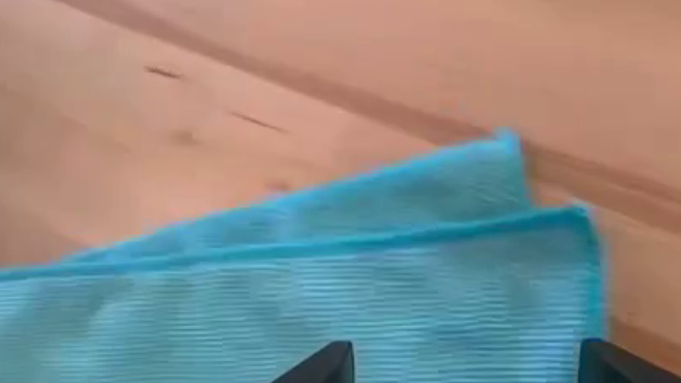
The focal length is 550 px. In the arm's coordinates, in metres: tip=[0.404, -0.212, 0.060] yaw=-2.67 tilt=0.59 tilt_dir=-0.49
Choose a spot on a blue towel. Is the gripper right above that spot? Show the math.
Blue towel: at (58, 366)
Where the gripper would land: (524, 352)
Offset right in the picture ≈ -0.191 m
Offset up in the picture ≈ -0.008 m
Picture right, in the arm's axes = (cos(yaw), sin(yaw)) = (cos(-2.67), sin(-2.67)) = (-0.891, -0.454)
Picture up, in the arm's axes = (-sin(yaw), cos(yaw)) = (0.454, -0.891)
Move = offset right × picture right + offset up × picture up = -0.191 × (-0.891, -0.454) + (-0.008) × (0.454, -0.891) = (0.167, 0.094) m
New position = tip + move = (0.404, -0.212) + (0.167, 0.094) = (0.571, -0.118) m
Distance to move = √(0.167² + 0.094²) = 0.192 m
Lined up (within 0.02 m)? 0.192 ≥ 0.02, so no
